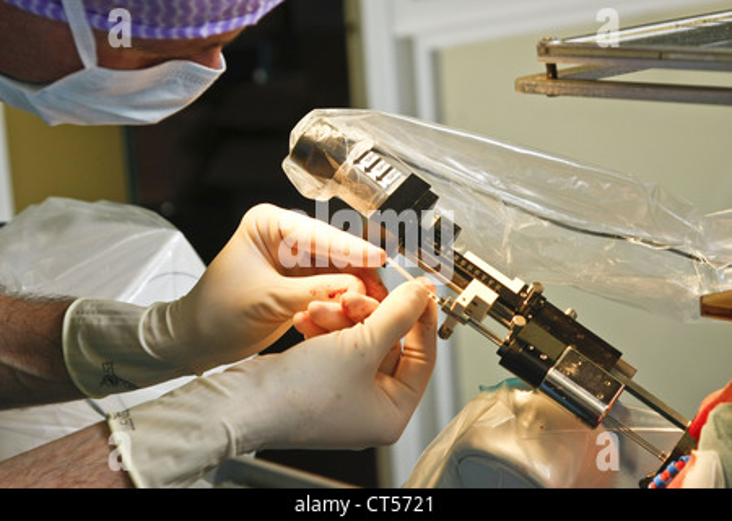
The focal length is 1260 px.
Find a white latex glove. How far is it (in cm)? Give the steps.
Location: (288, 396)
Edge pixels: (122, 458), (435, 344)
Span in the image = sqrt((435 - 122)^2 + (458 - 344)^2) = 333 px
Actual span ≈ 21.3 cm
Distance = focal length * actual span / span in the image = 1260 * 21.3 / 333 = 80.6 cm
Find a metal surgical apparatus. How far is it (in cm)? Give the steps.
Location: (477, 284)
Edge pixels: (305, 131), (675, 456)
Span in the image = sqrt((675 - 305)^2 + (456 - 131)^2) = 492 px
Actual span ≈ 31.2 cm
Distance = focal length * actual span / span in the image = 1260 * 31.2 / 492 = 79.9 cm
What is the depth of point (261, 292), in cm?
90.1
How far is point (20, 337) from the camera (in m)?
0.985
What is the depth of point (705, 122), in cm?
111.3
